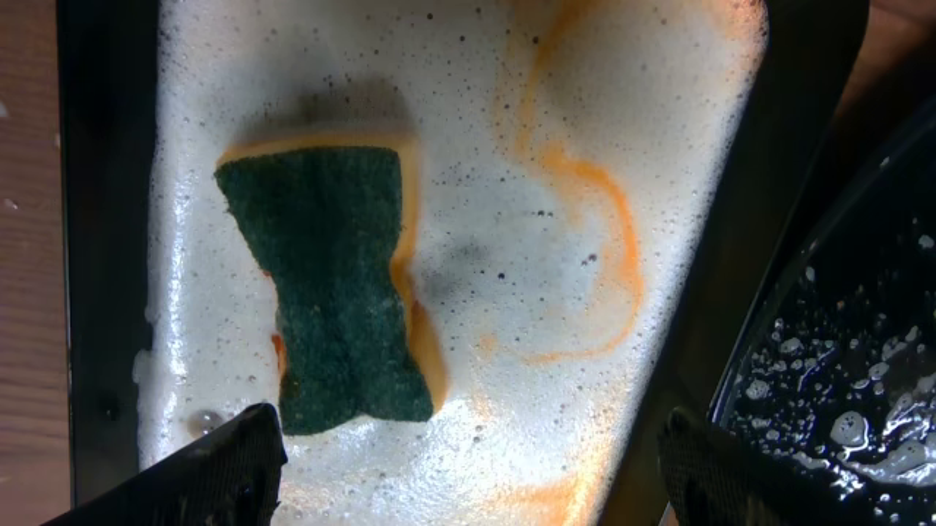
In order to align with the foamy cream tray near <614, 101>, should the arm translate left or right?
right
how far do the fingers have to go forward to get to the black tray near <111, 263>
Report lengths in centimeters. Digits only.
6.8
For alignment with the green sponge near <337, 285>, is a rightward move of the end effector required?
no
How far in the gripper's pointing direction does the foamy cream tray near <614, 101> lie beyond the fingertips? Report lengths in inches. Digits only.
3.6
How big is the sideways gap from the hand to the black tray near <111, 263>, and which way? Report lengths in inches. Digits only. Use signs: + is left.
+4.6
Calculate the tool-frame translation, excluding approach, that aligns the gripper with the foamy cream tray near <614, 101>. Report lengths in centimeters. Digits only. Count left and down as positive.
[-4.8, -5.2]
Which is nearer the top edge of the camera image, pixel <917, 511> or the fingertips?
the fingertips
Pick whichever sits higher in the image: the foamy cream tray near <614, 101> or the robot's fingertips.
the foamy cream tray near <614, 101>
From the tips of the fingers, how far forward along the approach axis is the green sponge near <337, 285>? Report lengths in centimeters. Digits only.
4.9
